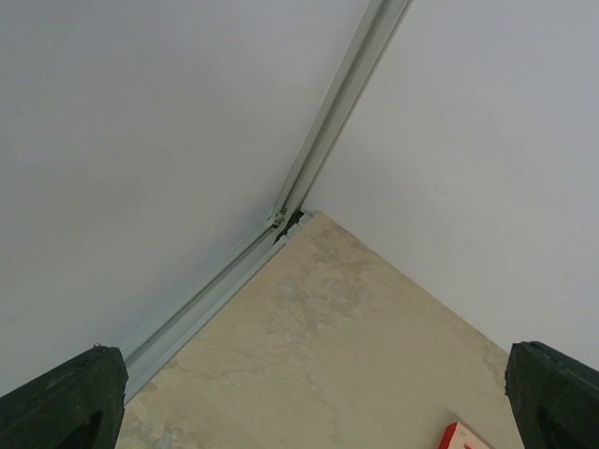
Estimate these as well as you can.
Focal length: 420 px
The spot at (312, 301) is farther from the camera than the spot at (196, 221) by 0.118 meters.
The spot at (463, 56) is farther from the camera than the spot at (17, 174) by 0.215 meters.
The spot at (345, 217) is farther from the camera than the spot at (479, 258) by 0.081 meters.
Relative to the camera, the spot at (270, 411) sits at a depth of 0.404 meters.
